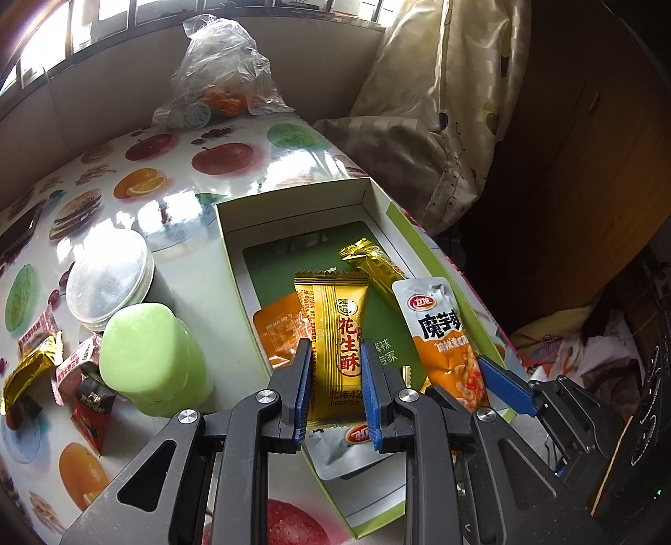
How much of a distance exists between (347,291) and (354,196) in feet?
0.480

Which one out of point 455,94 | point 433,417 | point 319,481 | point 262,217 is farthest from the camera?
point 455,94

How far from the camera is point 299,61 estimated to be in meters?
0.418

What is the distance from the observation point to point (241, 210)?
0.649ft

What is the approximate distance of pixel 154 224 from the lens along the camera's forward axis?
20.8 centimetres

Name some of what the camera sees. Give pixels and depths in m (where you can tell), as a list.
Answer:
- curtain [440,105]: 0.403 m
- yellow peanut-crisp packet [331,302]: 0.126 m
- green bottle [151,356]: 0.091 m
- lidded tub [109,281]
- open white-and-green box [294,193]: 0.211 m

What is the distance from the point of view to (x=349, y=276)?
138 mm

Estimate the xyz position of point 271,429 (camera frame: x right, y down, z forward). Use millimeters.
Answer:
(-19, 46, 69)

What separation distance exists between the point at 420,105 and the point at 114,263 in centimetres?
66.6

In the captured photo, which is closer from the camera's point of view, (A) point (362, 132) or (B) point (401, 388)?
(B) point (401, 388)

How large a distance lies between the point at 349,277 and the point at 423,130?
1.707 feet

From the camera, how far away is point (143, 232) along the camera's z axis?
0.200 meters

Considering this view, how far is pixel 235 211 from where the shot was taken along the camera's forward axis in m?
0.195

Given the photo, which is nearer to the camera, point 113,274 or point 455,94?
point 113,274

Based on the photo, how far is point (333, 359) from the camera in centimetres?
11.2

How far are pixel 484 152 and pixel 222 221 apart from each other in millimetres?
560

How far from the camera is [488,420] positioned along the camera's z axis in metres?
0.061

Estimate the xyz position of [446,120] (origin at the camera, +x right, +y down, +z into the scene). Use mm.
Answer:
(233, -334, 420)
